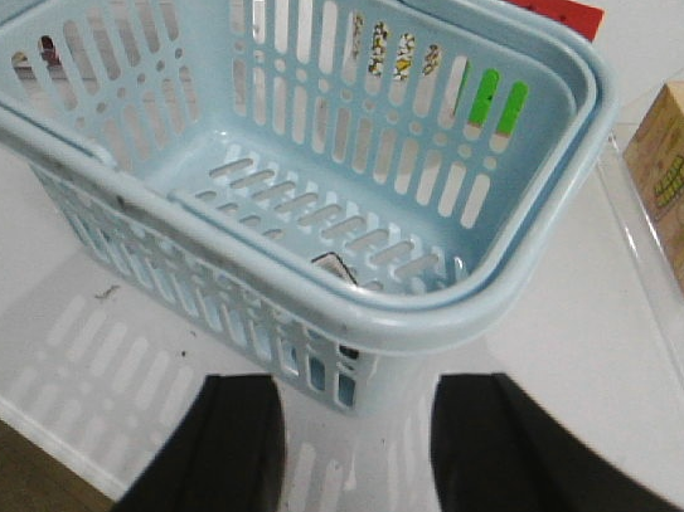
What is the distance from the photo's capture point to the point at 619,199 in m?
0.52

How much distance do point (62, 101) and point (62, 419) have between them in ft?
0.64

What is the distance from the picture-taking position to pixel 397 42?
1.268 ft

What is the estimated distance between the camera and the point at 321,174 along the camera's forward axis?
502mm

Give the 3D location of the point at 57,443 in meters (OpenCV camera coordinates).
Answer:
(-0.172, 0.113, 0.378)

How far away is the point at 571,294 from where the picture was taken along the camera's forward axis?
0.47 metres

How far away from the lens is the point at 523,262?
24.8 cm

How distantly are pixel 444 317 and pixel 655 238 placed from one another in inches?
13.42

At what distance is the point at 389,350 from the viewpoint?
23.5 cm

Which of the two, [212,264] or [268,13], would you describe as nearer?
[212,264]

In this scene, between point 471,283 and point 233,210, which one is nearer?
point 471,283

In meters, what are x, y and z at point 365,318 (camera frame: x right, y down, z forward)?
(0.009, 0.023, 0.226)

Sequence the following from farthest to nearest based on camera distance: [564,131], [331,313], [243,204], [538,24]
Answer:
[243,204] → [538,24] → [564,131] → [331,313]

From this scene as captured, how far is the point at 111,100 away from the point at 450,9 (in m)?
0.23

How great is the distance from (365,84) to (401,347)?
0.24m

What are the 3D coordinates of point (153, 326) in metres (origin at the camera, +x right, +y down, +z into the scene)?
(-0.129, 0.048, 0.426)

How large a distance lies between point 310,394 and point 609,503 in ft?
1.09

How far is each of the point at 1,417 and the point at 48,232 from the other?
142 millimetres

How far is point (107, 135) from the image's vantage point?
44.5 centimetres

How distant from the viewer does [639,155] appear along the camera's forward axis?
0.52 m

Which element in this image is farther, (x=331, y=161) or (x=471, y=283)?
(x=331, y=161)

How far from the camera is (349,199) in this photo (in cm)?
49.2

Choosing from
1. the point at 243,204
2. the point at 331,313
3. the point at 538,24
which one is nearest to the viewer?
the point at 331,313
